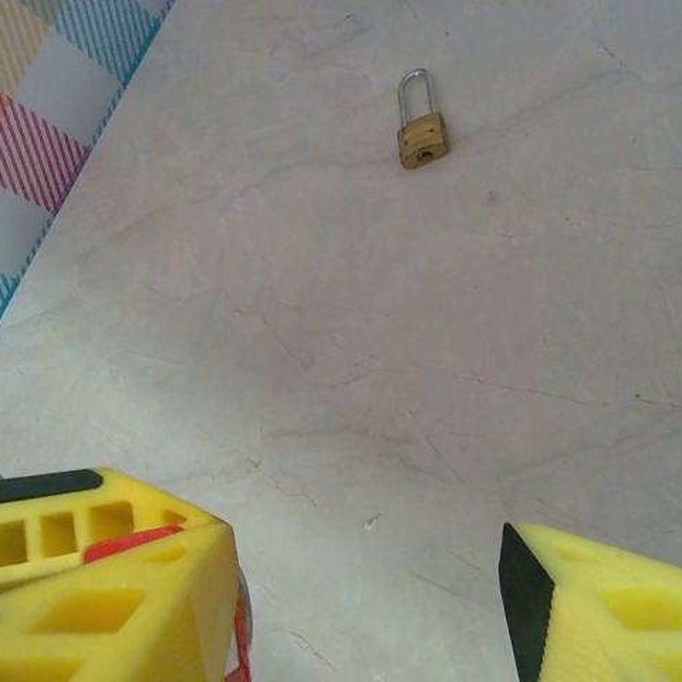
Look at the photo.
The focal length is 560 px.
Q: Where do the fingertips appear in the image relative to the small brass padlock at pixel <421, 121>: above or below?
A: Below.
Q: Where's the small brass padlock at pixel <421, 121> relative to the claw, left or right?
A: Right.
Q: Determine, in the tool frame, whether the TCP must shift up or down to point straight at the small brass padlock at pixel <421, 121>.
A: Up.
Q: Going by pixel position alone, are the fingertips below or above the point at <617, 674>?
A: Above.
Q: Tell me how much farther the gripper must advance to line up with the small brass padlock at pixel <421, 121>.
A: Around 29.9 centimetres.
